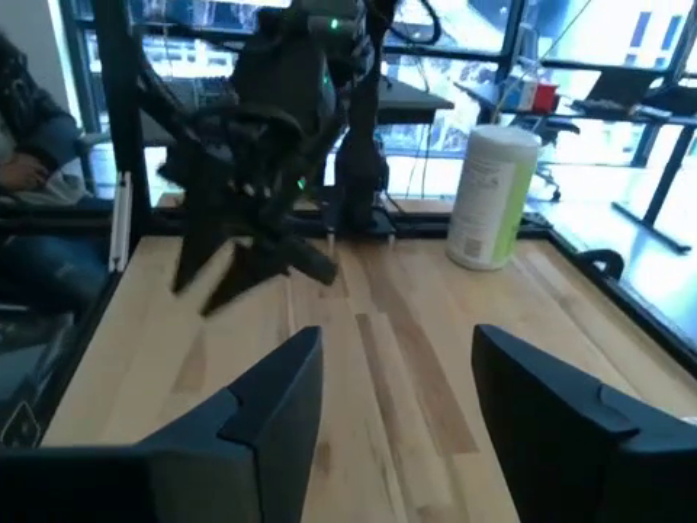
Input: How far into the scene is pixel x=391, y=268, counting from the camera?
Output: Looks like 751 millimetres.
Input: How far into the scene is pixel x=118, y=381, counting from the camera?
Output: Looks like 495 millimetres.
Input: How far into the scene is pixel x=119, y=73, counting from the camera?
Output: Looks like 640 millimetres.
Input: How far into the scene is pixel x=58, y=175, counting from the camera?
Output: Looks like 1461 millimetres.
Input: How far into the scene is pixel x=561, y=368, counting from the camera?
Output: Looks like 80 millimetres.
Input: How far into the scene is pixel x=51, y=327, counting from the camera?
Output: Looks like 1378 millimetres.
